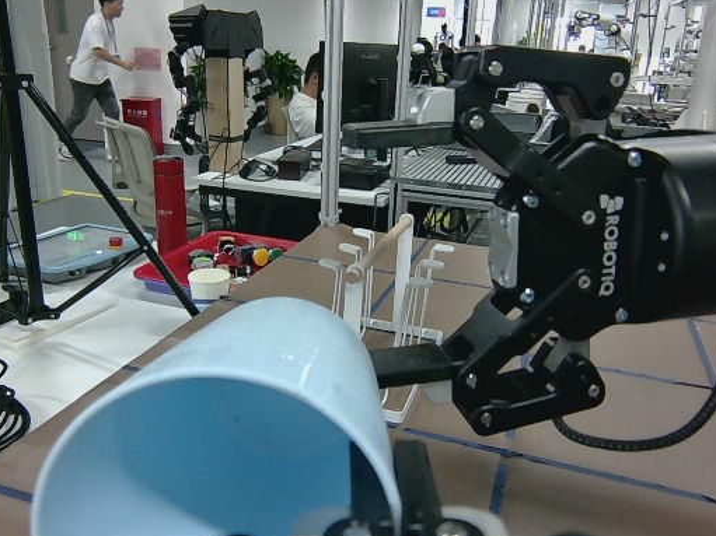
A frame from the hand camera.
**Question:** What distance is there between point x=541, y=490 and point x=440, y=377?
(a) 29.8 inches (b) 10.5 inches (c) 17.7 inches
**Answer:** c

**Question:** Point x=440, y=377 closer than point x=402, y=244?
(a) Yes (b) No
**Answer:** a

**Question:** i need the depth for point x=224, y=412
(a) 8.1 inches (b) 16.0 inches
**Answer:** a

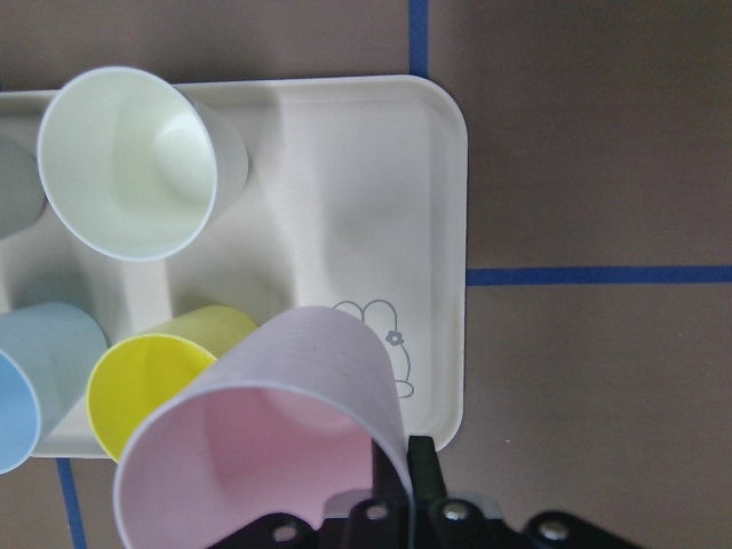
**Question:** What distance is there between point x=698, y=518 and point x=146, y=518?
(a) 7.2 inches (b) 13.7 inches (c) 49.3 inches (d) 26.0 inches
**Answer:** b

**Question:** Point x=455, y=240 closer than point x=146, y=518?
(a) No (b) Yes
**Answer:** a

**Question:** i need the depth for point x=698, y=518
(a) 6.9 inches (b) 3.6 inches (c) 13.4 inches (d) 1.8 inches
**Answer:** c

